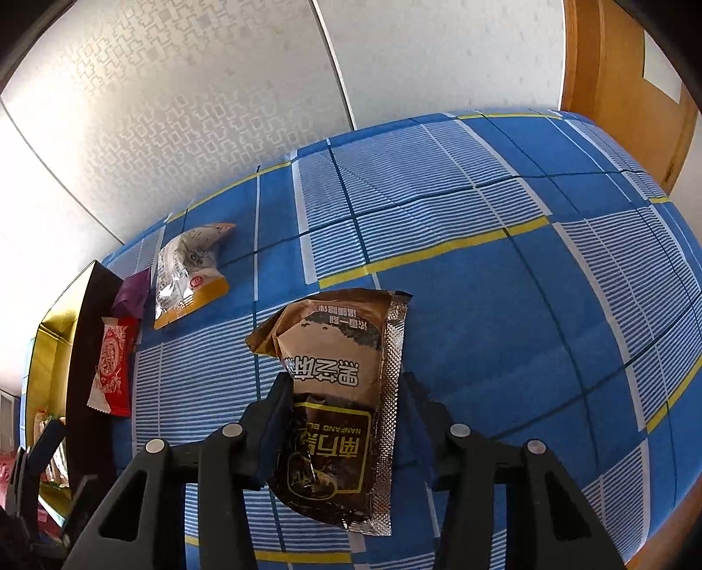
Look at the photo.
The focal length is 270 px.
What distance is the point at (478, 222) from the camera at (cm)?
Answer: The depth of the point at (478, 222) is 15.7 centimetres.
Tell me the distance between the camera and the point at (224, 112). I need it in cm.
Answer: As far as I can tell, the point at (224, 112) is 22.3 centimetres from the camera.
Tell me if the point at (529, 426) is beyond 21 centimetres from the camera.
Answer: No.
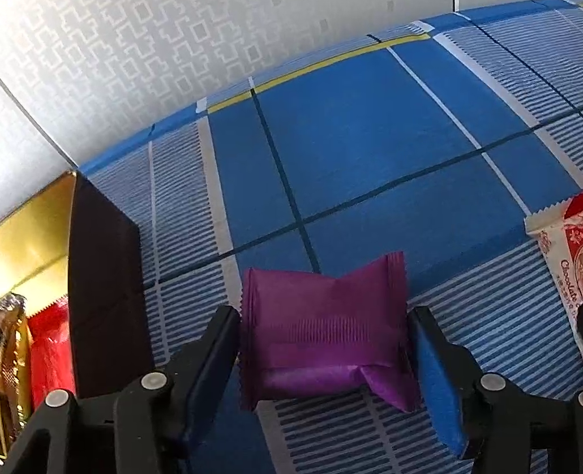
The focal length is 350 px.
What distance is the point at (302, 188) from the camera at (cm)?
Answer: The depth of the point at (302, 188) is 16.8 centimetres.
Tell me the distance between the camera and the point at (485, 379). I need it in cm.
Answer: As far as I can tell, the point at (485, 379) is 7.0 centimetres from the camera.
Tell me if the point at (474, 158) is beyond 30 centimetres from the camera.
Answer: No.
